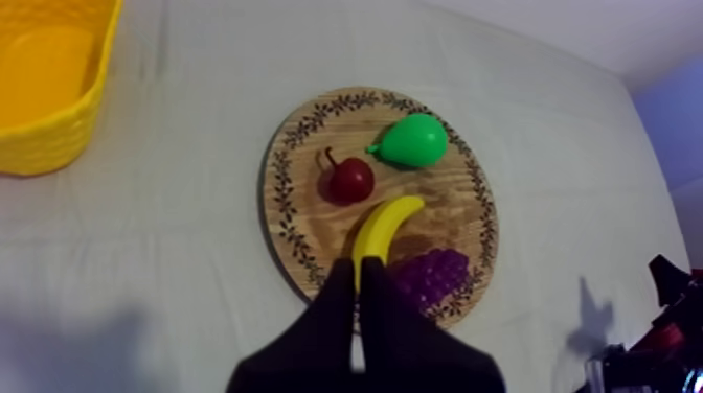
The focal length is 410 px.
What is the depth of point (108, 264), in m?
0.342
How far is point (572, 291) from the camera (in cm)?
58.0
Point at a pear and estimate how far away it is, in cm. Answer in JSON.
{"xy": [415, 141], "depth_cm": 48.3}
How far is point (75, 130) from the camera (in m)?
0.296
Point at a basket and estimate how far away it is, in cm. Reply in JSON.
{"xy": [48, 83], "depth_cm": 35.7}
